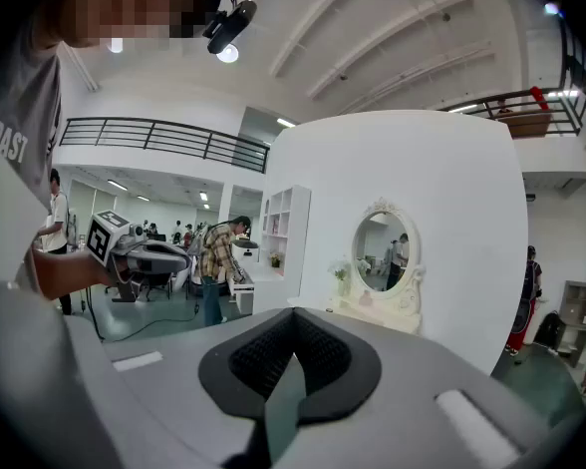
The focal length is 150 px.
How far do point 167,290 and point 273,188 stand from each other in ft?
9.692

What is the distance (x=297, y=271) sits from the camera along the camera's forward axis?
1864 mm

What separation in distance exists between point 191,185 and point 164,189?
3.641ft

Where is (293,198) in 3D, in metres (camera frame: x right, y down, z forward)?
(0.005, -0.439, 1.786)

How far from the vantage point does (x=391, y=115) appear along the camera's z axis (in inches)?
36.57

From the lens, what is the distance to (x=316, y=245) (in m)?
1.686

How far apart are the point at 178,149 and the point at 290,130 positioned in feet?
8.881

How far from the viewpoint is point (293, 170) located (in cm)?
241.6

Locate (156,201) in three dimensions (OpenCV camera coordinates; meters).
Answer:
(-4.186, -1.013, 3.665)

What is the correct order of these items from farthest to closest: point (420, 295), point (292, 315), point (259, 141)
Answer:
point (259, 141), point (420, 295), point (292, 315)

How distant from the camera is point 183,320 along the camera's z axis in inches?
64.36

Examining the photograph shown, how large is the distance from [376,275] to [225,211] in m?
3.295

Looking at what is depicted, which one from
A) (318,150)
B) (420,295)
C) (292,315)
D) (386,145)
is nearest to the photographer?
(292,315)

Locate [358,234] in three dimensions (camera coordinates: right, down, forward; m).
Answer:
(0.537, 0.005, 1.181)

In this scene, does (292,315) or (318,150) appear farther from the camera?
(318,150)

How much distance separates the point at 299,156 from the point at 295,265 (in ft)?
5.647

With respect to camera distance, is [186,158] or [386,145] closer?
[386,145]

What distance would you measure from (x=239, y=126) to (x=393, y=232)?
4.674m

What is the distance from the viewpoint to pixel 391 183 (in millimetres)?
955

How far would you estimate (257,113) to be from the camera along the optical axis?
3994mm

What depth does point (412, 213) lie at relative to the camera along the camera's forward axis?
815mm

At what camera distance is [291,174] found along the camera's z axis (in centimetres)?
246.2

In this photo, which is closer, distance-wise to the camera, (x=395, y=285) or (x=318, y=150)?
(x=395, y=285)
